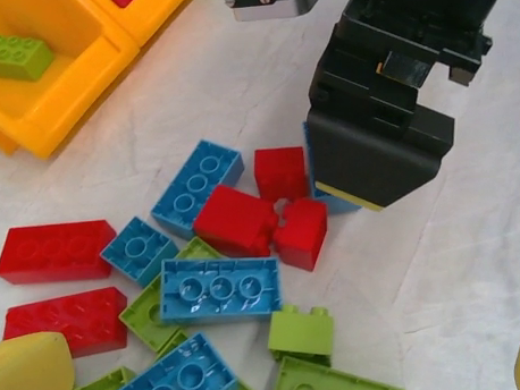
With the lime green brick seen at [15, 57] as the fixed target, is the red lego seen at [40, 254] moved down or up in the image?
up
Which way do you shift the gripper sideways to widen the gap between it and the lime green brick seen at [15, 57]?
right
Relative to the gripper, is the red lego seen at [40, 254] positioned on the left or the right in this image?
left
